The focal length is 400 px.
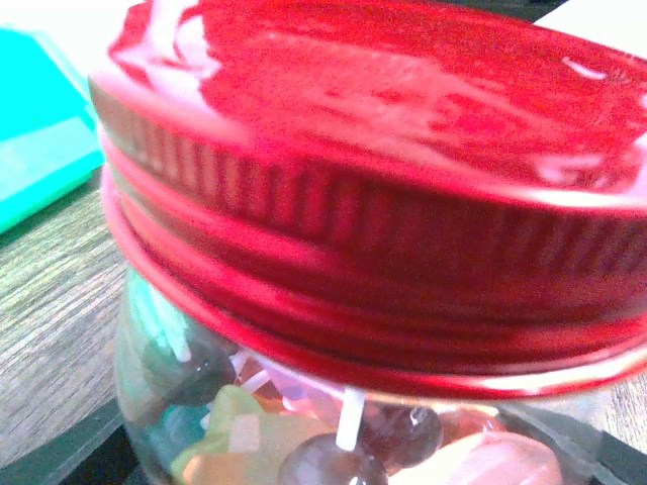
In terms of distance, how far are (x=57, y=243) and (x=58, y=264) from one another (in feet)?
0.055

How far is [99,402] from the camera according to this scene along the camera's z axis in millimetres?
137

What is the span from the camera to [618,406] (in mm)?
162

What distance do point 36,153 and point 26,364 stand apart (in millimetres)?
97

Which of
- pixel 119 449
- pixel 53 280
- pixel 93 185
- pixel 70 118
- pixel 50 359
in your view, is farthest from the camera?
pixel 93 185

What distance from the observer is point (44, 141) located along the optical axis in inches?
7.35

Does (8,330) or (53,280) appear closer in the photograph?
(8,330)

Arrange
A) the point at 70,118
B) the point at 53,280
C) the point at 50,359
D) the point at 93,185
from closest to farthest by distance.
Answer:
the point at 50,359
the point at 53,280
the point at 70,118
the point at 93,185

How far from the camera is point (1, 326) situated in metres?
0.155

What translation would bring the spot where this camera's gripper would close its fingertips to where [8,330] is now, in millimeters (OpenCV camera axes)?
(-126, -1, 59)

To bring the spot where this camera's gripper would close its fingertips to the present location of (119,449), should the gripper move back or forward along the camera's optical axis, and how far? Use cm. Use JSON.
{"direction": "back", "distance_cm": 3.7}

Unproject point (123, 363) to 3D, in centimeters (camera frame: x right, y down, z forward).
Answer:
(-7.8, 4.5, 15.1)

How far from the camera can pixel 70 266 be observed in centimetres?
18.4

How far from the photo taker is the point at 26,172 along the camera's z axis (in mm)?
175

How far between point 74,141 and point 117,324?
0.330 ft

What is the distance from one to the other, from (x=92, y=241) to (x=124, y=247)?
0.76 inches

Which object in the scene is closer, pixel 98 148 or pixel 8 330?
pixel 8 330

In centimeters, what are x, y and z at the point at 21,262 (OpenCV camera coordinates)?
(-14.3, 0.8, 18.3)

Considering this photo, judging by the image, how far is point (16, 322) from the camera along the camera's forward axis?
15.7 cm

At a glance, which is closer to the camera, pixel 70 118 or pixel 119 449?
pixel 119 449

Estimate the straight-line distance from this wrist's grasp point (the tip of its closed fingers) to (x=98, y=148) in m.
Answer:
0.187

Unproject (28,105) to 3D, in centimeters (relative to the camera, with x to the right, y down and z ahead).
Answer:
(-17.1, -8.0, 22.4)

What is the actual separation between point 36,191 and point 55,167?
0.046ft

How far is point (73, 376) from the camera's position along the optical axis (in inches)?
5.63

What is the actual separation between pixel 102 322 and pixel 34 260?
0.183ft

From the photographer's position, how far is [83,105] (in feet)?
0.687
